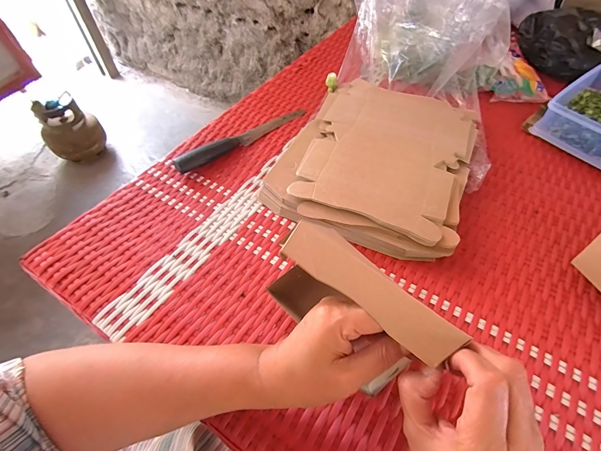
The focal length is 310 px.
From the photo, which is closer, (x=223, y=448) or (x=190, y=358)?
(x=190, y=358)

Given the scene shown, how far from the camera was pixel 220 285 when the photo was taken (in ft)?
1.19

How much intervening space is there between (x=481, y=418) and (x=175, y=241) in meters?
0.35

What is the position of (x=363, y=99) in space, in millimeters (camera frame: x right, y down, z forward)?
(109, -218, 537)

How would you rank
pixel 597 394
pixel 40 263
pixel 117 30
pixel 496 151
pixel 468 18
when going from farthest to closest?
pixel 117 30 > pixel 468 18 > pixel 496 151 > pixel 40 263 > pixel 597 394

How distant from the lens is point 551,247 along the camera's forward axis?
39.3cm

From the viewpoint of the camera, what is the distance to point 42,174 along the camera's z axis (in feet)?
4.73

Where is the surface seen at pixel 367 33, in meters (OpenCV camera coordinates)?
(0.127, -0.361, 0.582)

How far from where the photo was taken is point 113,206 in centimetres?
42.4

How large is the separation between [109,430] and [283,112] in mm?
511

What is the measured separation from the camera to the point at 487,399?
0.551ft

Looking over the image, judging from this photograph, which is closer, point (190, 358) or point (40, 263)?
point (190, 358)

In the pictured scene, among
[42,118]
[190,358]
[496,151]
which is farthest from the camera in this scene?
[42,118]

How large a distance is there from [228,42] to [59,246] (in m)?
1.55

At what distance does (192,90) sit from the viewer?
1957 mm

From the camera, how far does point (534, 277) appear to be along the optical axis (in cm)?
36.9

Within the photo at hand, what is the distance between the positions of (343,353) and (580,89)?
65.2 centimetres

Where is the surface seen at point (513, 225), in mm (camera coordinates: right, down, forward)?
(285, 0, 414)

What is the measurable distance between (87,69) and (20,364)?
2.59 metres

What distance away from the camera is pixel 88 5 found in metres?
1.94

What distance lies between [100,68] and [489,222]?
8.236 feet

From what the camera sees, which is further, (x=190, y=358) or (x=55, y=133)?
(x=55, y=133)

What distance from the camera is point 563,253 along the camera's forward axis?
0.39 metres
